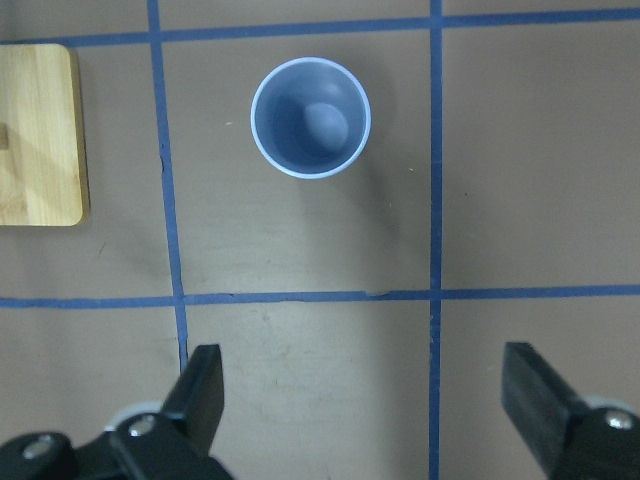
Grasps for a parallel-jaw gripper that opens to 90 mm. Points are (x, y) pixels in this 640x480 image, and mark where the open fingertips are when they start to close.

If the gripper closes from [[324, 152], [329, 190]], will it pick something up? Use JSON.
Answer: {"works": true}

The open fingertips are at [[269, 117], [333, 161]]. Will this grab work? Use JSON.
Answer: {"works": false, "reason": "too_narrow"}

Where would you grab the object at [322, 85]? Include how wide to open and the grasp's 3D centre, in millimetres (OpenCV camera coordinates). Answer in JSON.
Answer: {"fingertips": [[248, 126], [344, 57]], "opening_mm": 90, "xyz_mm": [-25, -112, 360]}

